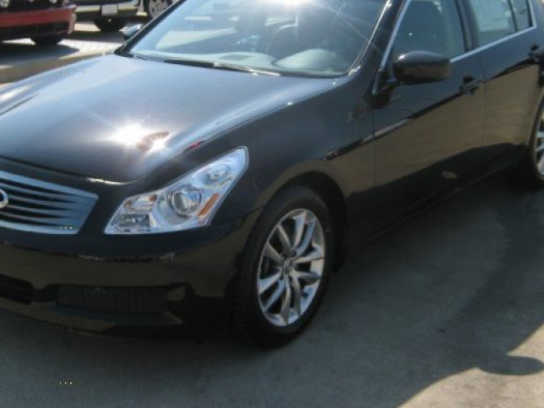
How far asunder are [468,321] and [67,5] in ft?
31.7

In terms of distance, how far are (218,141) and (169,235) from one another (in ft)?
1.67

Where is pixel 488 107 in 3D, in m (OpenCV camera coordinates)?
(1.34, -0.60, 5.51)

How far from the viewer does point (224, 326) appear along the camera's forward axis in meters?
3.79

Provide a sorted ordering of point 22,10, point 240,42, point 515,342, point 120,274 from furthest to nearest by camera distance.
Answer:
1. point 22,10
2. point 240,42
3. point 515,342
4. point 120,274

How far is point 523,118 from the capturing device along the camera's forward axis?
598 cm

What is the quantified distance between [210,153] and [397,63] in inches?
51.3

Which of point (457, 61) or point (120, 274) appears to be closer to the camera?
point (120, 274)

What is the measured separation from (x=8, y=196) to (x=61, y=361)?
771mm

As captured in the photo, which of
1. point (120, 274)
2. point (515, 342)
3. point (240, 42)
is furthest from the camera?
point (240, 42)

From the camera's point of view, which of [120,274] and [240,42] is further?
[240,42]

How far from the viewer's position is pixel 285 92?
431cm

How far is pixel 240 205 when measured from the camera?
3720mm

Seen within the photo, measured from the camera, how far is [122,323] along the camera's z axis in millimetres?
3602

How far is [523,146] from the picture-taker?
6089mm

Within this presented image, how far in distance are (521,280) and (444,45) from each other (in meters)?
1.43

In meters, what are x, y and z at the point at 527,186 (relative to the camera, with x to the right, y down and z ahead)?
(1.83, -0.12, 6.42)

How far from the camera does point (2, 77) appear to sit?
10612mm

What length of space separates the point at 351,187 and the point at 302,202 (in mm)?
420

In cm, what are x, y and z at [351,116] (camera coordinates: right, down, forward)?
(39, -43, 438)

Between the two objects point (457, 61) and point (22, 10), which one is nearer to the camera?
point (457, 61)

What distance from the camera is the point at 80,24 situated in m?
17.0

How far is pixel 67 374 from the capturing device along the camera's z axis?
12.6 feet
